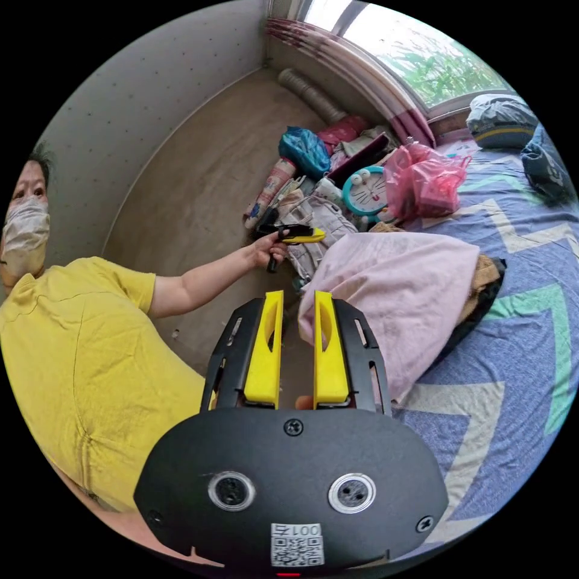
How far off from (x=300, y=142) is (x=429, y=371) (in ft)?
4.800

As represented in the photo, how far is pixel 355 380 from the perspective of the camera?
63mm

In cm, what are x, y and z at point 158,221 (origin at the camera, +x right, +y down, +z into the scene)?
(-140.0, -77.8, 137.1)

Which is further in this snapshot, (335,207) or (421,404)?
(335,207)

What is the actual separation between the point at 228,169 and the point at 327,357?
1874 mm

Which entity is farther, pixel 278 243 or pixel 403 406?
pixel 278 243

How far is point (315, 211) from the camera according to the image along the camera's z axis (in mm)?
722

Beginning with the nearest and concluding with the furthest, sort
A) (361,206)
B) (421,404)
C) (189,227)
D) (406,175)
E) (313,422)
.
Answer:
(313,422), (421,404), (406,175), (361,206), (189,227)

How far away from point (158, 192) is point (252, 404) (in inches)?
84.73

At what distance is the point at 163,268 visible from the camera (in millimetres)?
1545

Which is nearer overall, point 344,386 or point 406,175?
point 344,386

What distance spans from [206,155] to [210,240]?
0.902 m

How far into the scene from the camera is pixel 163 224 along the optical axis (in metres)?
1.394

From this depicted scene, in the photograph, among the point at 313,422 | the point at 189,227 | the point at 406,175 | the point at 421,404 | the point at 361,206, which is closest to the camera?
the point at 313,422

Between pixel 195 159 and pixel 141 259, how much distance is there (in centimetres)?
122.5

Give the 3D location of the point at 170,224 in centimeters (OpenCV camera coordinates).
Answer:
(-123.9, -73.0, 141.1)

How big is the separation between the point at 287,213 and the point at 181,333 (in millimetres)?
1942

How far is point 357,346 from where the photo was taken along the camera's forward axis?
77 millimetres

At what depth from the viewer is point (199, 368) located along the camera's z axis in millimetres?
2031

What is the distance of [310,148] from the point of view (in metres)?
0.965

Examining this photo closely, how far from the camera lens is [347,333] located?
0.084 meters

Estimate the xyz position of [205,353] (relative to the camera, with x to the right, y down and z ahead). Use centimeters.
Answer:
(-111.4, 75.6, 197.3)

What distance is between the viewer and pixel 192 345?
1.917 metres
